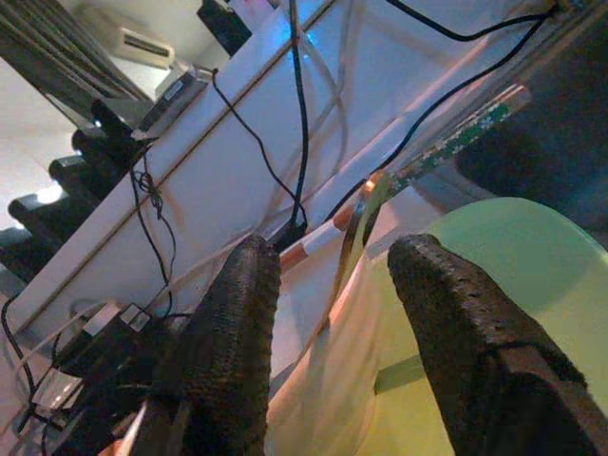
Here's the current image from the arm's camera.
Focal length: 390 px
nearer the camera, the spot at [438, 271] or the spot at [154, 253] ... spot at [438, 271]
